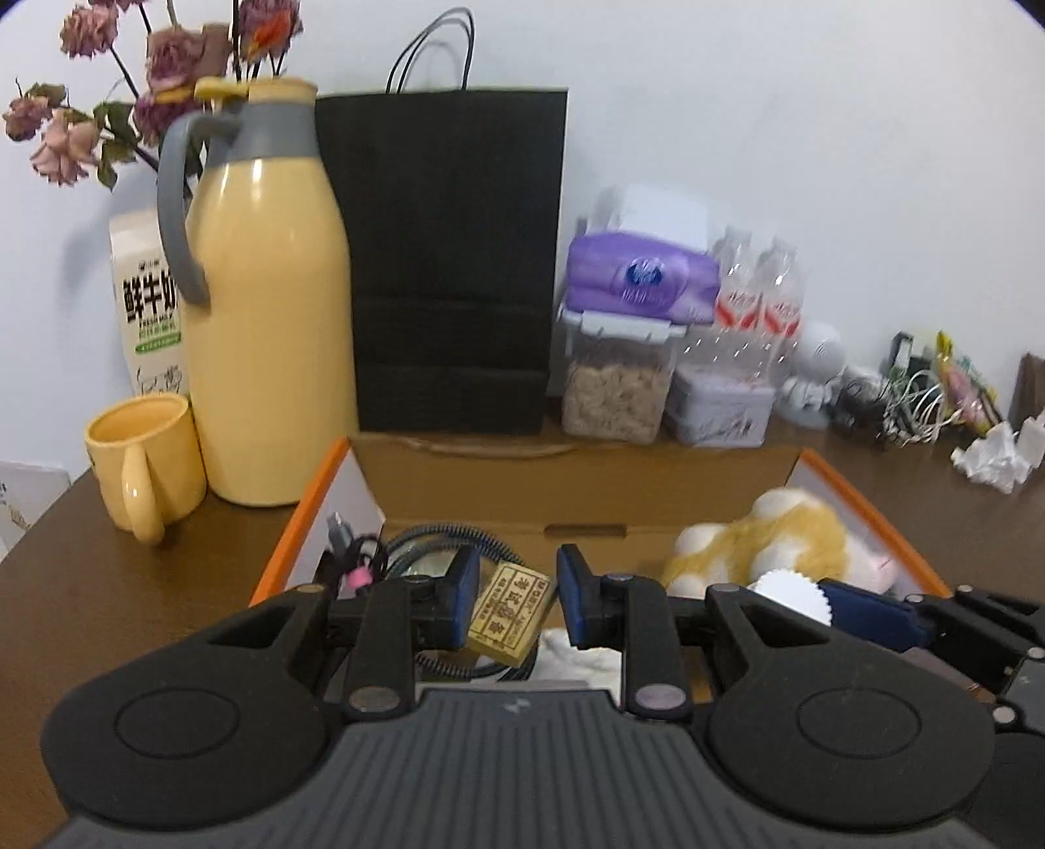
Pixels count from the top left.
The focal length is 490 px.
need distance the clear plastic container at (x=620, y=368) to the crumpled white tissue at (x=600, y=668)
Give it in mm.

287

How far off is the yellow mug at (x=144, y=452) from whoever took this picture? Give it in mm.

259

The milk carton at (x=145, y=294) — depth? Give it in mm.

329

